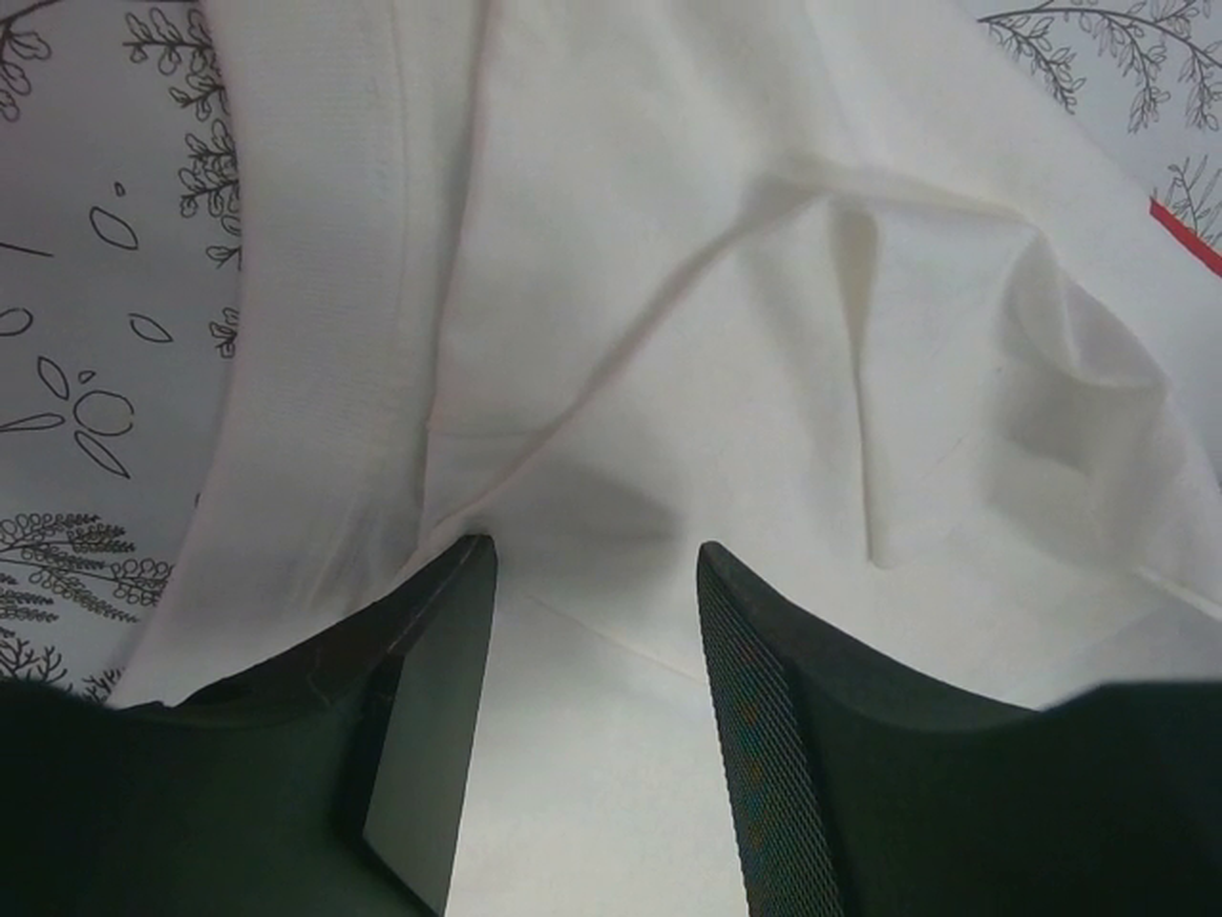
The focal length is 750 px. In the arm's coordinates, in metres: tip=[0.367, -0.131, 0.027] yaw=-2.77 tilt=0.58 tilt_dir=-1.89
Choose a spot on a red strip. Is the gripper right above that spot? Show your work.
Red strip: pixel (1186, 237)
Spot straight below the gripper: (575, 537)
Error right in the image ≈ 0.151 m
Error up in the image ≈ 0.054 m
Image right, in the arm's axes = (cos(yaw), sin(yaw)) = (cos(-2.77), sin(-2.77)) = (-0.932, -0.363)
Image up, in the arm's axes = (-sin(yaw), cos(yaw)) = (0.363, -0.932)
Move = error right × image right + error up × image up = 0.151 × (-0.932, -0.363) + 0.054 × (0.363, -0.932) = (-0.121, -0.105) m
New position = tip + move = (0.367, -0.131) + (-0.121, -0.105) = (0.246, -0.236) m
Length of the move = √((-0.121)² + (-0.105)²) = 0.160 m
Lined up (within 0.02 m)? 0.160 ≥ 0.02, so no
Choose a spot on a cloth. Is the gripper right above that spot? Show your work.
Cloth: pixel (121, 234)
Spot straight below the gripper: (575, 537)
Error right in the image ≈ -0.069 m
Error up in the image ≈ 0.065 m
Image right, in the arm's axes = (cos(yaw), sin(yaw)) = (cos(-2.77), sin(-2.77)) = (-0.932, -0.363)
Image up, in the arm's axes = (-sin(yaw), cos(yaw)) = (0.363, -0.932)
Move = error right × image right + error up × image up = -0.069 × (-0.932, -0.363) + 0.065 × (0.363, -0.932) = (0.088, -0.036) m
New position = tip + move = (0.367, -0.131) + (0.088, -0.036) = (0.455, -0.167) m
Length of the move = √(0.088² + (-0.036)²) = 0.095 m
Lined up (within 0.02 m)? 0.095 ≥ 0.02, so no
